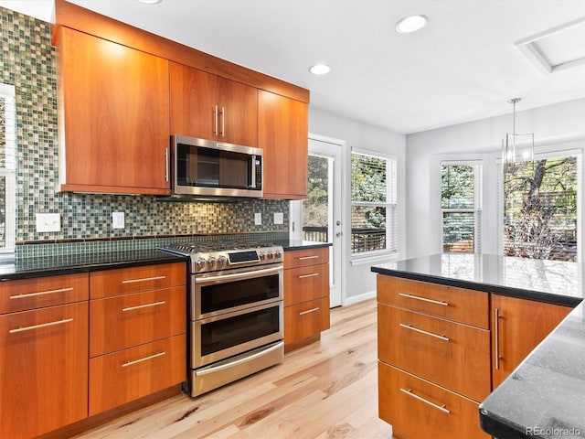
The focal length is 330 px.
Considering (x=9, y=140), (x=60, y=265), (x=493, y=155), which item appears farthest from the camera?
(x=493, y=155)

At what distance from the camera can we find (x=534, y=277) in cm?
147

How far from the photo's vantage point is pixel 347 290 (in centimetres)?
418

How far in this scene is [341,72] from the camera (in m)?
2.81

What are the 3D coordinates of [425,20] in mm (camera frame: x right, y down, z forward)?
(827, -1237, 2029)

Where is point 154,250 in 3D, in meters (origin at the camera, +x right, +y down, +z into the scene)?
(-1.02, 0.23, 2.41)

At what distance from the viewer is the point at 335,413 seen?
197cm

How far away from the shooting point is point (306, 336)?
288 cm

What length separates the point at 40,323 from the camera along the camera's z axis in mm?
1626

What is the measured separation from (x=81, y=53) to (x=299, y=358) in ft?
8.65

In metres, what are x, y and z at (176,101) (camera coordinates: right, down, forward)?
(-0.83, -0.84, 2.33)

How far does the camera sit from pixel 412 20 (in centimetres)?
203

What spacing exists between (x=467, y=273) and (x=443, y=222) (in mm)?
3409

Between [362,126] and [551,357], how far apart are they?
159 inches

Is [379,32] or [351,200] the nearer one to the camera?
[379,32]

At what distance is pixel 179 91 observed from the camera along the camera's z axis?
2.34 m

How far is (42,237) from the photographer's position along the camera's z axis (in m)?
2.10

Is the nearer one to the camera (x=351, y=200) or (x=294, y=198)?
(x=294, y=198)

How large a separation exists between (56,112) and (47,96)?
103mm

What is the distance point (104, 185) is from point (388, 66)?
231cm

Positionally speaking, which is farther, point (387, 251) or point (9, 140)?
point (387, 251)

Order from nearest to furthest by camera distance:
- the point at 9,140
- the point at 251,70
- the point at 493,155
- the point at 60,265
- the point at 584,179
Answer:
1. the point at 60,265
2. the point at 9,140
3. the point at 251,70
4. the point at 584,179
5. the point at 493,155

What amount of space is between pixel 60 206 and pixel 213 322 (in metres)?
1.27
